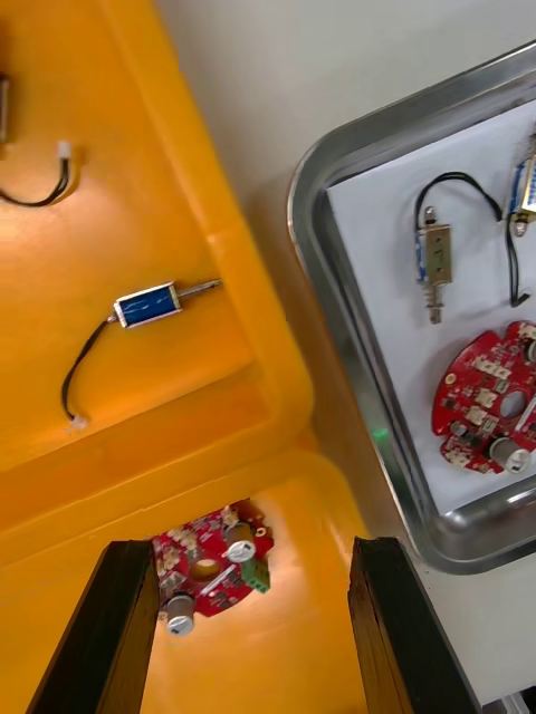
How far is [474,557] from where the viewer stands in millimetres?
255

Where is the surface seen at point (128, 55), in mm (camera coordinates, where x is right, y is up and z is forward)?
(-43, 98, 146)

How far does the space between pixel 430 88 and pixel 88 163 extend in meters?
0.161

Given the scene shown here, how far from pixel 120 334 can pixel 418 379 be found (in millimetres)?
169

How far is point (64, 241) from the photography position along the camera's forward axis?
22.1 centimetres

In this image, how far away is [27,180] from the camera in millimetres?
212

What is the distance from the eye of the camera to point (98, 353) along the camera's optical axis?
0.773ft

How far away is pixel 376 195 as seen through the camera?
225mm

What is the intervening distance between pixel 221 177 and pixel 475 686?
38.7cm

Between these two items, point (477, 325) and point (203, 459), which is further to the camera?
point (477, 325)

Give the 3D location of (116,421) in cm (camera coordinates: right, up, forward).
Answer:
(-7.9, -4.2, 24.6)

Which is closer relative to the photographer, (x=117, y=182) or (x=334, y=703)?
(x=117, y=182)

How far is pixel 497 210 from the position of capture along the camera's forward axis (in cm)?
23.2

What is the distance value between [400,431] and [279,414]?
11.1cm

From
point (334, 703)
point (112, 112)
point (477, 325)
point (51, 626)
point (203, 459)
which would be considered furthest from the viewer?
point (334, 703)

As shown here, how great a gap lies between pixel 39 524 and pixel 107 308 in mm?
107

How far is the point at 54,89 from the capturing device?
204mm

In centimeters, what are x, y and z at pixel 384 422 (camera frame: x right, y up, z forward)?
(6.6, -4.0, 22.8)

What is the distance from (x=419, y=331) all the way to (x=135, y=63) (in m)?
0.187

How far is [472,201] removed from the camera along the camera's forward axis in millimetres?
230

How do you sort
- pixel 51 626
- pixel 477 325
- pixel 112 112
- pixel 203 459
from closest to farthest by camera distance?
pixel 203 459, pixel 112 112, pixel 477 325, pixel 51 626

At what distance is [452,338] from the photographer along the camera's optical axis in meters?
0.248

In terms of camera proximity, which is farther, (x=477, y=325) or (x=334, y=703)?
(x=334, y=703)
